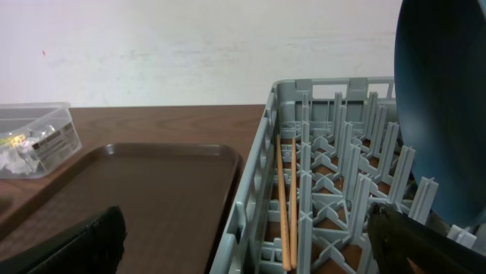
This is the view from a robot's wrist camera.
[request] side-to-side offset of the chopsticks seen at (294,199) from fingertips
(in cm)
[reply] right 6.7 cm
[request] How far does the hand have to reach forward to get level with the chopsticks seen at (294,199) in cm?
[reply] approx. 18.1 cm
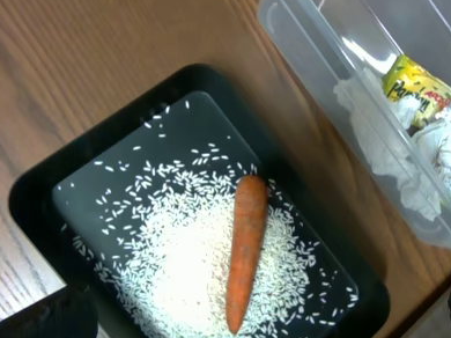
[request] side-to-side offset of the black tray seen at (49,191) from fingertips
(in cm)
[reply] left 17.8 cm
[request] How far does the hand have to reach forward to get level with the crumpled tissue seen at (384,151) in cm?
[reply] approx. 21.8 cm
